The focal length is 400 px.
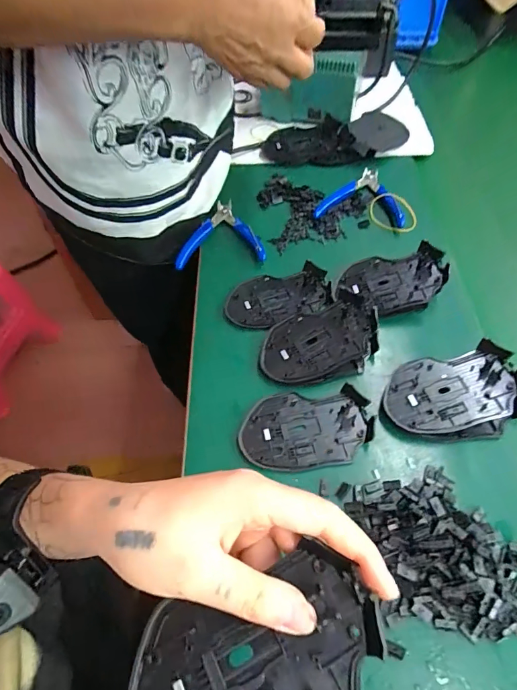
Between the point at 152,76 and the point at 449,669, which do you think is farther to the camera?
the point at 152,76

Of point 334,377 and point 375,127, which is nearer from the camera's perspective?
point 334,377

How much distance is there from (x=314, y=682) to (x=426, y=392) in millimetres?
251

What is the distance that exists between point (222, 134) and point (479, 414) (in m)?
0.438

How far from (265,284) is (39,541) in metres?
0.326

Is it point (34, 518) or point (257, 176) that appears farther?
point (257, 176)

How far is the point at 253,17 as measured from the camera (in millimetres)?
345

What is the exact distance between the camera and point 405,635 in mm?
258

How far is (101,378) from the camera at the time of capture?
55.93 inches

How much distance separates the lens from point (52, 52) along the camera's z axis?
1.134 ft

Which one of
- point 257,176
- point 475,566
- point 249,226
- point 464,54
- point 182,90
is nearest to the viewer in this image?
point 475,566

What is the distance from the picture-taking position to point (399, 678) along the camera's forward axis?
247 millimetres

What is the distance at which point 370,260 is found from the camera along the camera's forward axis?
0.447 m

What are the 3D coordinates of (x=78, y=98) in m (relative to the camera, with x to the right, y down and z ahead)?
(-0.159, -0.215, 0.373)

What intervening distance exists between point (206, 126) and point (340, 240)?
205mm

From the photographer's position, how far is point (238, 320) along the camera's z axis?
43.3 cm

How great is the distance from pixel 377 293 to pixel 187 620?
34.8cm

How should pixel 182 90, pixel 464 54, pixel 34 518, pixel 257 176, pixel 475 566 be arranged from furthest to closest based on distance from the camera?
1. pixel 464 54
2. pixel 257 176
3. pixel 182 90
4. pixel 475 566
5. pixel 34 518

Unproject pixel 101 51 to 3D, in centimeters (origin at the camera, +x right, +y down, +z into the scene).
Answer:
(-13.2, -24.4, 35.8)

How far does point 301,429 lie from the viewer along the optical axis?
352 mm

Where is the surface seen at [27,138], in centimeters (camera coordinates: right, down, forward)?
(-22.4, -19.9, 40.8)

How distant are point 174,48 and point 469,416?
1.377 feet

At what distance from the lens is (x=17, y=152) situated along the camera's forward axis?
1.438 ft
